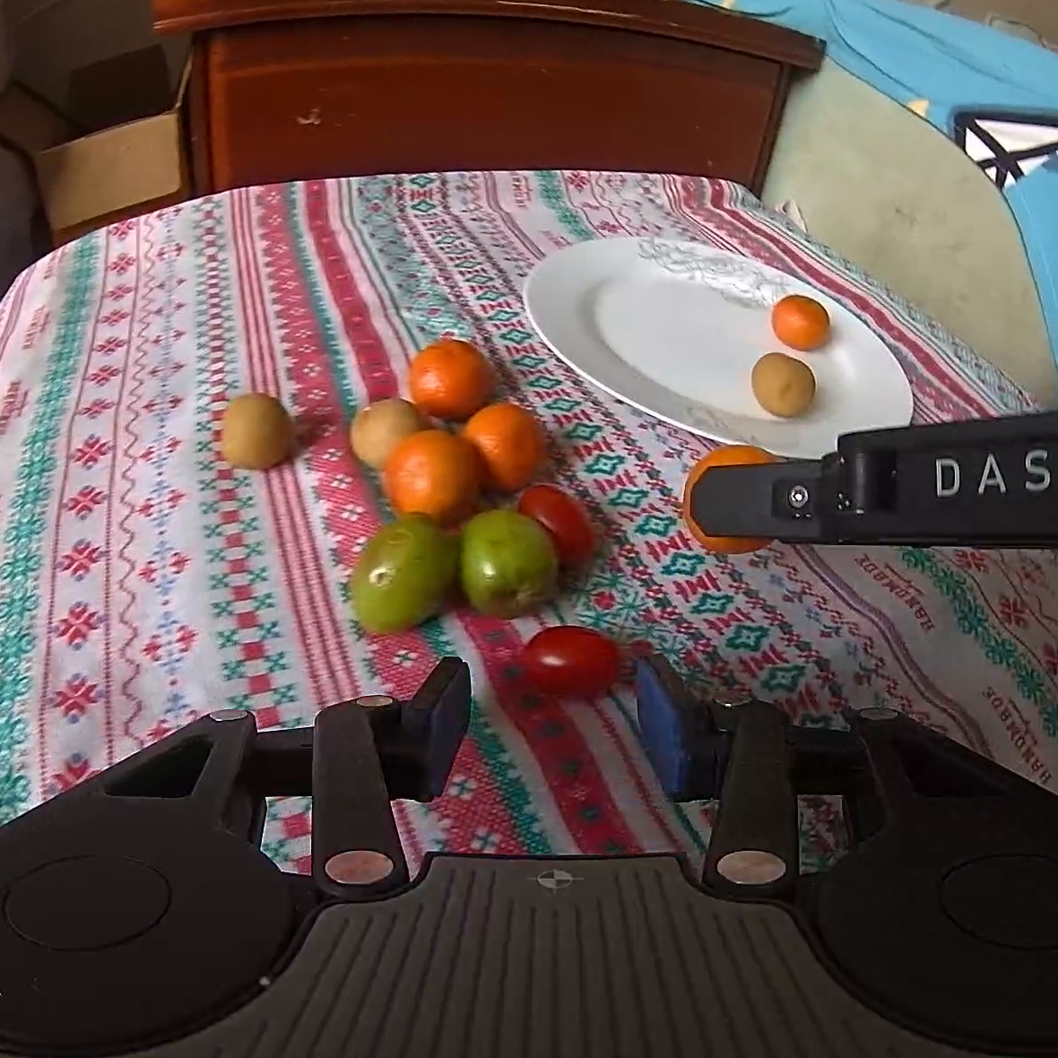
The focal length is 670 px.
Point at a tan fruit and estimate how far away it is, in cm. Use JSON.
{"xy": [388, 420], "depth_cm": 22.2}
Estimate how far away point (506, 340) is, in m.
0.30
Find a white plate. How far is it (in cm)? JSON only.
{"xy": [663, 323], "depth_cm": 33.1}
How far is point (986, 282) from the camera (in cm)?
37.2
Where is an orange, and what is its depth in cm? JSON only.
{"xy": [508, 437], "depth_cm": 22.3}
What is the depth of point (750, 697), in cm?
18.1
